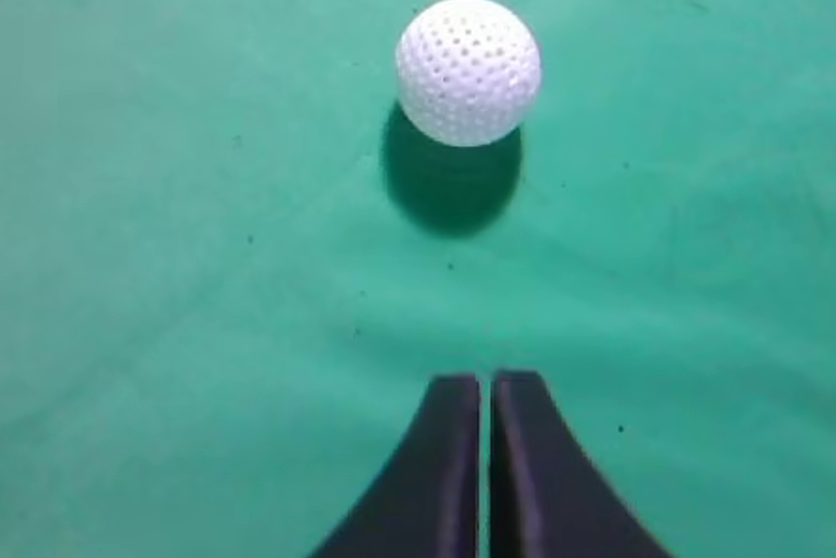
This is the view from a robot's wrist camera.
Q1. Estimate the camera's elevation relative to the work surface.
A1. It's 255mm up.

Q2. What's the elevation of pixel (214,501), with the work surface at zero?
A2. It's 0mm up.

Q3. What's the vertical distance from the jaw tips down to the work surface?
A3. The drop is 131mm.

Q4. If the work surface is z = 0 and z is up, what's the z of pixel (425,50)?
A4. Its height is 37mm.

